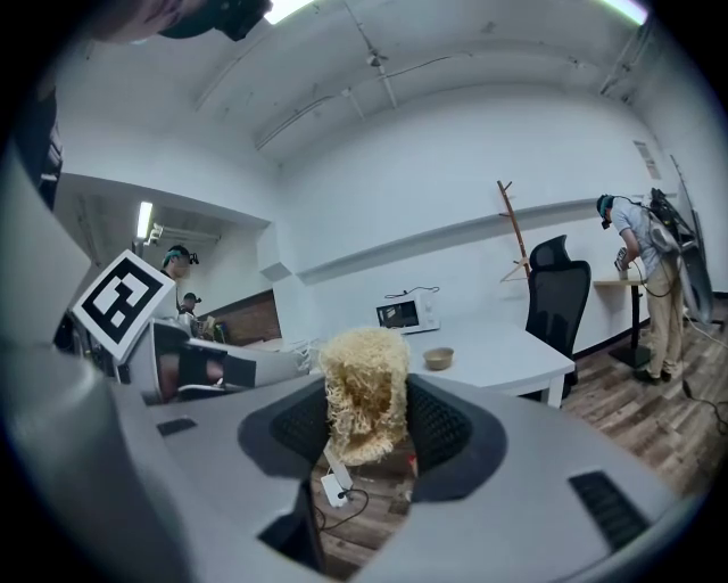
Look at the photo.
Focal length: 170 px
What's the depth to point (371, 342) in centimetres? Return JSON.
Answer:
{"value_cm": 11}
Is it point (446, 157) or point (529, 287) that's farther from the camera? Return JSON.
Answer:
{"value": "point (446, 157)"}
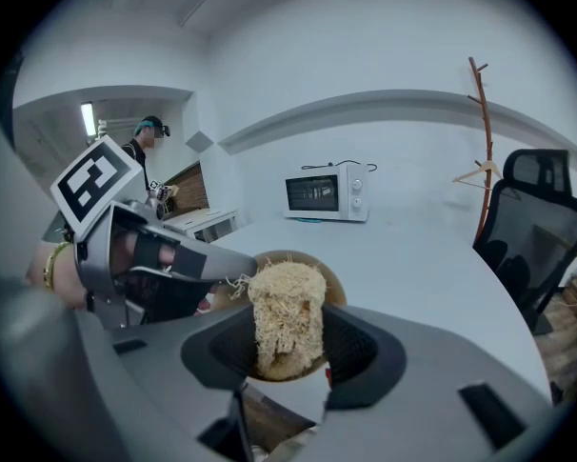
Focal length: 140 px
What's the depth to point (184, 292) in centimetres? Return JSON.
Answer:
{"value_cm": 11}
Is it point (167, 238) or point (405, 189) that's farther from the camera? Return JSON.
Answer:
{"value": "point (405, 189)"}
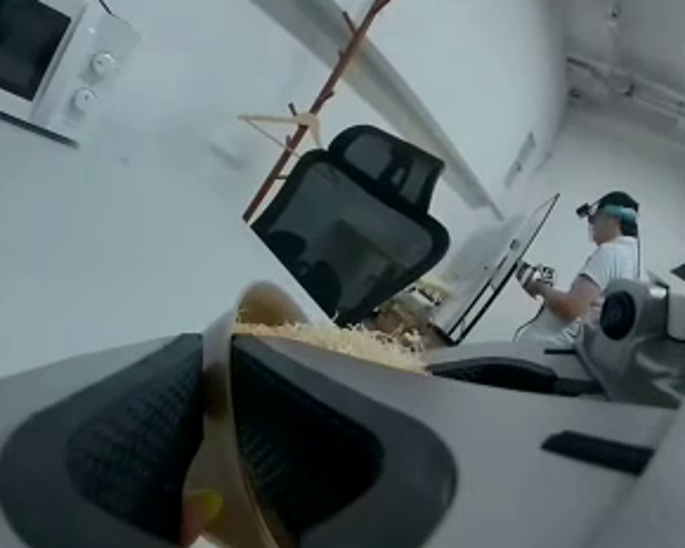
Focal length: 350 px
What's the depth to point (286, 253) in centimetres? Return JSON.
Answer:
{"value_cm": 104}
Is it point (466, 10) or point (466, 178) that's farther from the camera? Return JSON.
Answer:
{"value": "point (466, 178)"}
